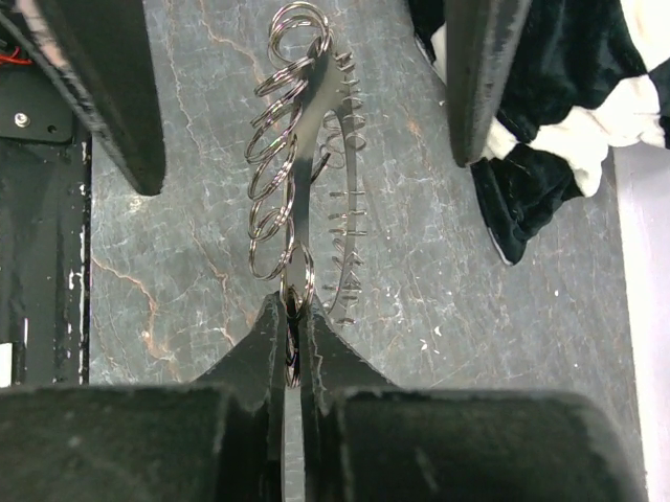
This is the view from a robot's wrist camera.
What distance is the spot at column 523, row 168 from the camera at in m?
0.514
which is nearer, the spot at column 79, row 252 or the spot at column 510, row 201
spot at column 79, row 252
Determine whether the spot at column 592, row 139 is positioned farther from the camera than the spot at column 121, row 137. (Y/N)
Y
In this photo, does the spot at column 391, row 144 lie less than 1 m from the point the shot was taken from? (Y/N)
Y
